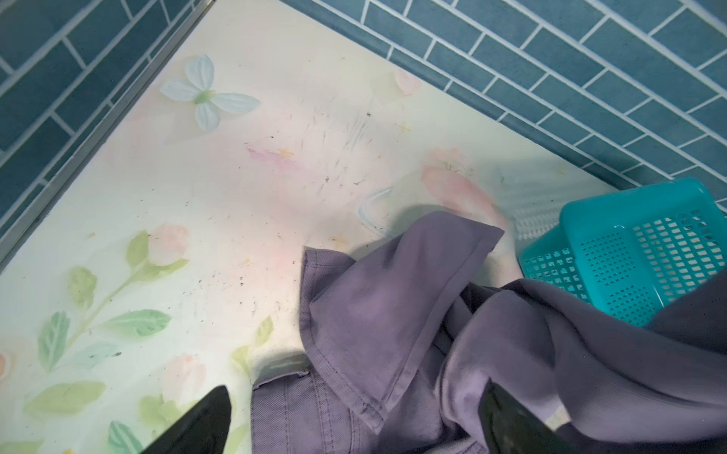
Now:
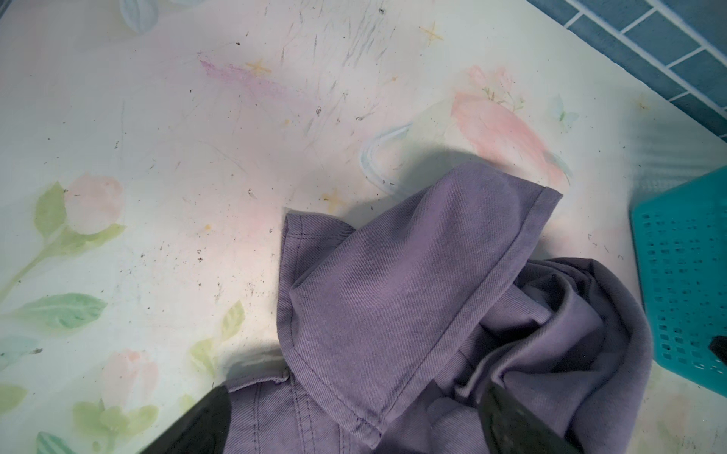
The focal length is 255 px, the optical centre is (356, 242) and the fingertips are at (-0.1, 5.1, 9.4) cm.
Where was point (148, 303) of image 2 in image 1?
[201, 317]
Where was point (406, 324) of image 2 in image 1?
[394, 330]
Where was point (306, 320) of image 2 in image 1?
[323, 323]
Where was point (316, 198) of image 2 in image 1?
[326, 238]
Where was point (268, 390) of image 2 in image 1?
[294, 380]
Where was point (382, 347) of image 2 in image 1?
[378, 348]
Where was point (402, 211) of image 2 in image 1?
[389, 247]
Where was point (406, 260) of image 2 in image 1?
[392, 282]
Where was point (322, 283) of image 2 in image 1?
[334, 297]
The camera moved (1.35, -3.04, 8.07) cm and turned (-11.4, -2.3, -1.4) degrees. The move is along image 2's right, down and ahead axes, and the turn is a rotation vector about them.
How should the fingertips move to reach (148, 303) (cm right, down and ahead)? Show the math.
In image 1: (201, 317)
Lens distortion: small
With the camera's turn undone = (201, 317) rotated by (11.4, 2.3, 1.4) degrees = (219, 260)
Shift in x = 219 - 148 = 71 px
Pixels from centre = 219 - 356 = -137 px
Depth = (focal length * move right - pixels from centre * move ahead) / shift = (255 * 1.35 - (-137) * 8.07) / 71 = (344.25 - (-1105.59)) / 71 = 1449.84 / 71 = 20.4 cm
Right of the camera ≈ -16.7 cm
Down from the camera ≈ 4.5 cm
Offset = (right, down, depth) - fingertips = (-16.7, 4.5, 20.4) - (-0.1, 5.1, 9.4) = (-16.6, -0.6, 11.0) cm
Between the fingers? no
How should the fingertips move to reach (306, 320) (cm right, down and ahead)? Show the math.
In image 1: (323, 323)
Lens distortion: small
With the camera's turn undone = (323, 323) rotated by (11.4, 2.3, 1.4) degrees = (333, 269)
Shift in y = 269 - 320 = -51 px
Pixels from centre = 269 - 242 = 27 px
Depth = (focal length * move down - pixels from centre * move ahead) / shift = (255 * (-3.04) - 27 * 8.07) / (-51) = (-775.2 - 217.89) / (-51) = -993.09 / (-51) = 19.5 cm
Right of the camera ≈ -3.8 cm
Down from the camera ≈ 5.6 cm
Offset = (right, down, depth) - fingertips = (-3.8, 5.6, 19.5) - (-0.1, 5.1, 9.4) = (-3.7, 0.5, 10.1) cm
Between the fingers? no
